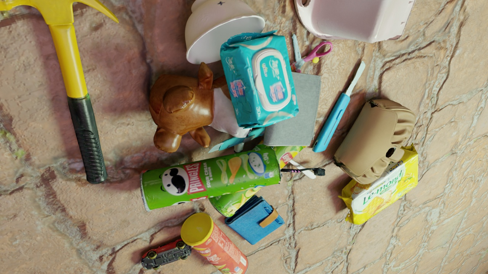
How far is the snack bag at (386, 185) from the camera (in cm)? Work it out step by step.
Edge pixels: (343, 201), (418, 154)
Physical size across the view ≈ 24.2 cm
Size in the image = sqrt((418 - 343)^2 + (201 - 154)^2) = 89 px
Focal length ≈ 350 px
Distance = focal length * physical size / size in the image = 350 * 24.2 / 89 = 95.2 cm
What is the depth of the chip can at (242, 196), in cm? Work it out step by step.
Edge pixels: (223, 216), (296, 145)
Physical size across the view ≈ 20.1 cm
Size in the image = sqrt((296 - 223)^2 + (216 - 145)^2) = 102 px
Distance = focal length * physical size / size in the image = 350 * 20.1 / 102 = 69.0 cm
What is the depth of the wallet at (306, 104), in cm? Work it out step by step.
Edge pixels: (297, 72), (287, 146)
Physical size across the view ≈ 13.1 cm
Size in the image = sqrt((297 - 287)^2 + (146 - 72)^2) = 75 px
Distance = focal length * physical size / size in the image = 350 * 13.1 / 75 = 61.1 cm
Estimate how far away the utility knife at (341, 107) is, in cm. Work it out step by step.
Edge pixels: (362, 61), (317, 152)
Physical size across the view ≈ 22.0 cm
Size in the image = sqrt((362 - 317)^2 + (152 - 61)^2) = 102 px
Distance = focal length * physical size / size in the image = 350 * 22.0 / 102 = 75.5 cm
